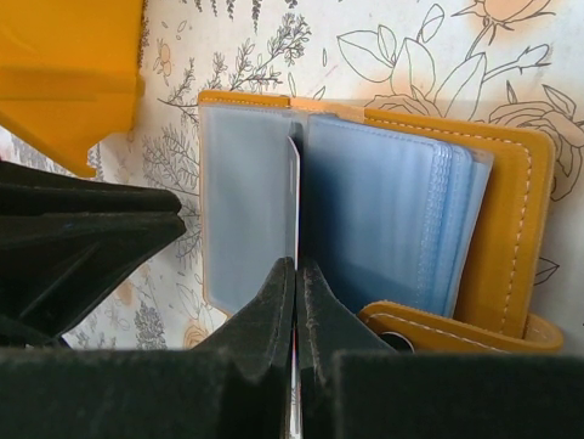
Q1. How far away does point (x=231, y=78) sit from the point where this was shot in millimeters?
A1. roughly 205 mm

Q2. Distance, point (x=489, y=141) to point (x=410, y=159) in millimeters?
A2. roughly 19 mm

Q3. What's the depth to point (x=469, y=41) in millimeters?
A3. roughly 122 mm

